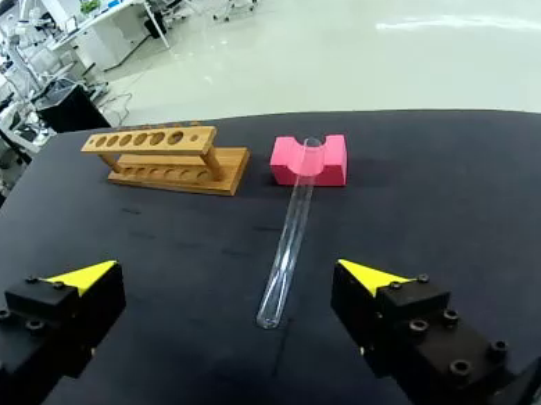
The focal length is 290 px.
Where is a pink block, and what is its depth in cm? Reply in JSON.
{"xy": [328, 167], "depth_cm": 29.0}
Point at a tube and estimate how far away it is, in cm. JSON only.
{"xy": [272, 304], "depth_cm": 24.9}
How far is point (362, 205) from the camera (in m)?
0.281
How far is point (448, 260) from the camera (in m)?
0.205
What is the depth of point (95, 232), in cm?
40.5
